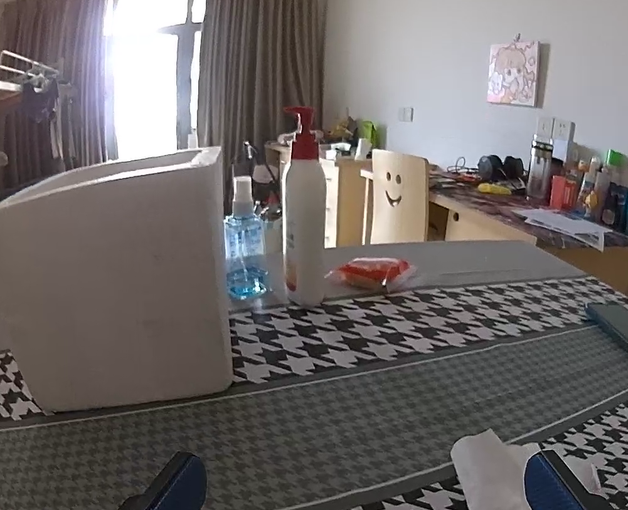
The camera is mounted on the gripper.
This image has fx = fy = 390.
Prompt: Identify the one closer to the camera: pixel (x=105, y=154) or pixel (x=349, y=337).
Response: Pixel (x=349, y=337)

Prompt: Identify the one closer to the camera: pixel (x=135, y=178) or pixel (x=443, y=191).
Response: Pixel (x=135, y=178)

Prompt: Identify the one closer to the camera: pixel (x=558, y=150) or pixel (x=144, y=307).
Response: Pixel (x=144, y=307)

